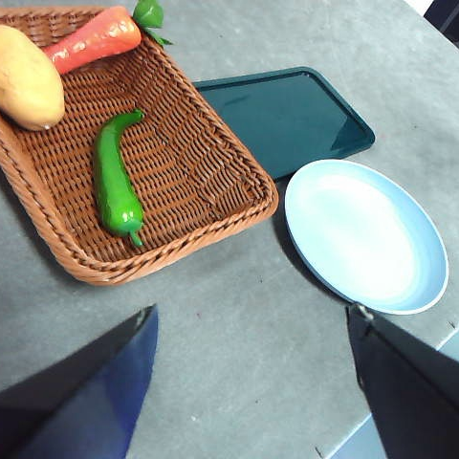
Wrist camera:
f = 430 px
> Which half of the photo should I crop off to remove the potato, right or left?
left
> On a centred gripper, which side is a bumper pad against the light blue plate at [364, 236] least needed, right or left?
left
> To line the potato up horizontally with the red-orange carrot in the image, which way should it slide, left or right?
right
